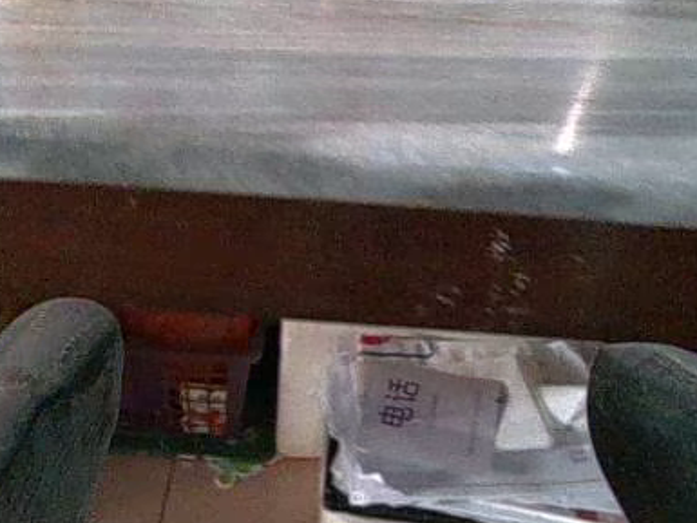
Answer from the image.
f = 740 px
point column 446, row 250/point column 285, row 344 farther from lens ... point column 285, row 344
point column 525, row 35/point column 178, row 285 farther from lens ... point column 525, row 35
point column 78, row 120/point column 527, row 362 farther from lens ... point column 527, row 362
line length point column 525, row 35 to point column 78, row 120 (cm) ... 18.2
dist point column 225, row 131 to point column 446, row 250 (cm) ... 7.6
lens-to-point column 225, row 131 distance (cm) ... 21.0
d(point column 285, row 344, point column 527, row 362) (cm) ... 27.2
